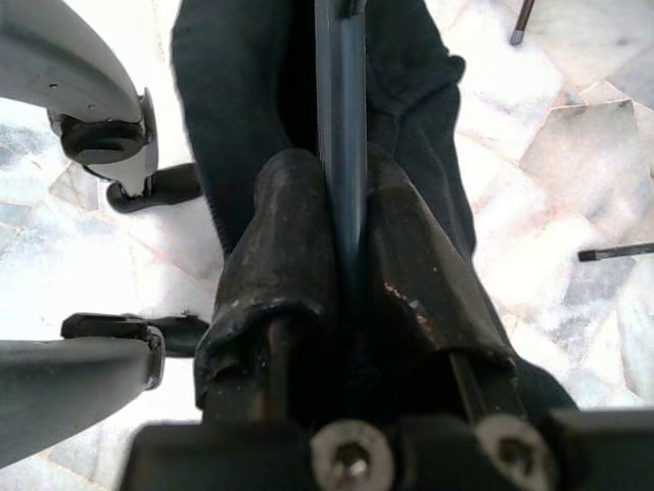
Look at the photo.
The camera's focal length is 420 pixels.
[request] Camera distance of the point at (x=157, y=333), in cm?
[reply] 46.8 cm
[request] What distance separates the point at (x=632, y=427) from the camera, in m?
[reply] 0.058 m
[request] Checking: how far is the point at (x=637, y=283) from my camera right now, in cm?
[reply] 87.4 cm
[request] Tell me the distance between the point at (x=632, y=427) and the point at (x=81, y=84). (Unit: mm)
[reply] 381 mm
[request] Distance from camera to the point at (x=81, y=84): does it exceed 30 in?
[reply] no
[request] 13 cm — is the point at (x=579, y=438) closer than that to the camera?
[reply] yes
